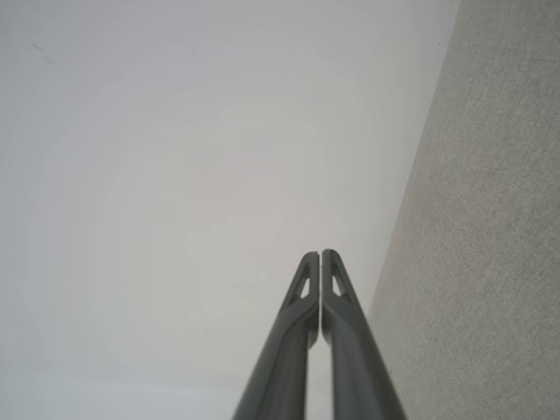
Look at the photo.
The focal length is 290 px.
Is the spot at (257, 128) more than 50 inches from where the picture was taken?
no

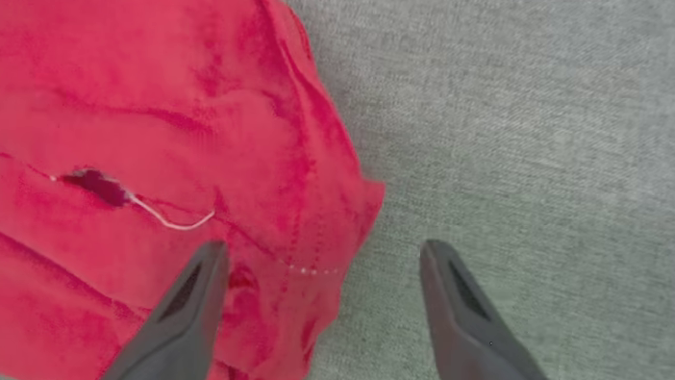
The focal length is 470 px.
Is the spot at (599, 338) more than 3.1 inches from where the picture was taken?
yes

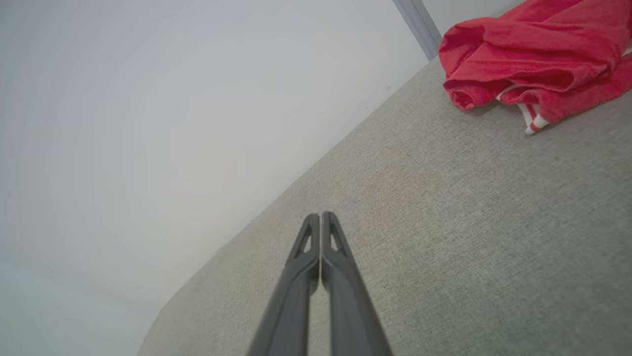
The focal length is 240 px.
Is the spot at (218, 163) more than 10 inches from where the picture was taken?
yes

